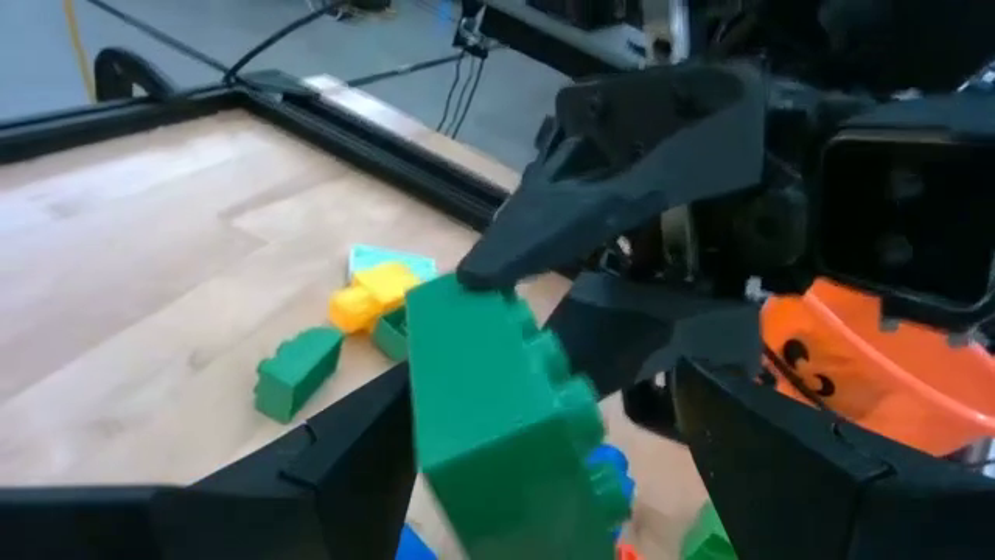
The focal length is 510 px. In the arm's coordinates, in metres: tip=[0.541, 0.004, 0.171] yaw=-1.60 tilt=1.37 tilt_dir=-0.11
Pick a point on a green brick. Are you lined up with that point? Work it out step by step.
Green brick: at (509, 428)
Going straight down, the gripper lands: below the image
Error right in the image ~ -0.015 m
Error up in the image ~ -0.032 m, ignoring height (the point only appears above the landing spot because of the viewpoint)
Image right, in the arm's axes = (cos(yaw), sin(yaw)) = (cos(-1.60), sin(-1.60)) = (-0.029, -1.000)
Image up, in the arm's axes = (-sin(yaw), cos(yaw)) = (1.000, -0.029)
Move = error right * image right + error up * image up = -0.015 * (-0.029, -1.000) + (-0.032) * (1.000, -0.029) = (-0.032, 0.016) m
Goal = tip + move = (0.541, 0.004) + (-0.032, 0.016) = (0.509, 0.020) m
Distance to move = sqrt((-0.032)**2 + 0.016**2) = 0.036 m
Lined up (within 0.02 m)? 0.036 >= 0.02, so no
